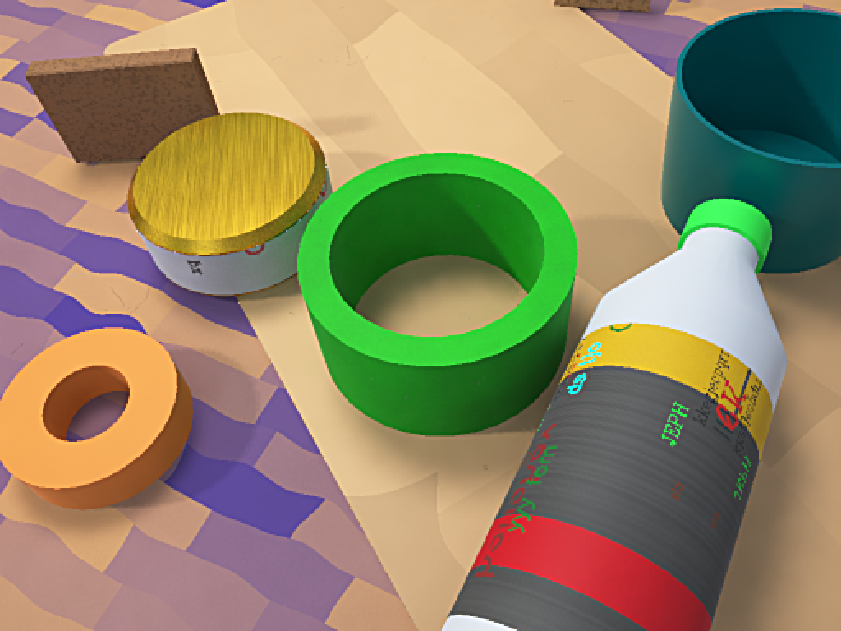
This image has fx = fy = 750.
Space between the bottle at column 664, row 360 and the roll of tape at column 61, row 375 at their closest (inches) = 4.8
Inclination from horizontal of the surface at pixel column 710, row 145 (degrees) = 88
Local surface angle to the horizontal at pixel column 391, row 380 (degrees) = 90
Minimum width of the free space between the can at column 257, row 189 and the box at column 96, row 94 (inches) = 0.5
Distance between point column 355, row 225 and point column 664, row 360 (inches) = 5.1
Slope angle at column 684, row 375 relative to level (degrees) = 5
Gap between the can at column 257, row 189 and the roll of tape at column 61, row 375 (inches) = 1.2
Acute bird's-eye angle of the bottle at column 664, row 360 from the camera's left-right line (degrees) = 62
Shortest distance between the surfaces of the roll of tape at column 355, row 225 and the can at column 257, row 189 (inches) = 0.6
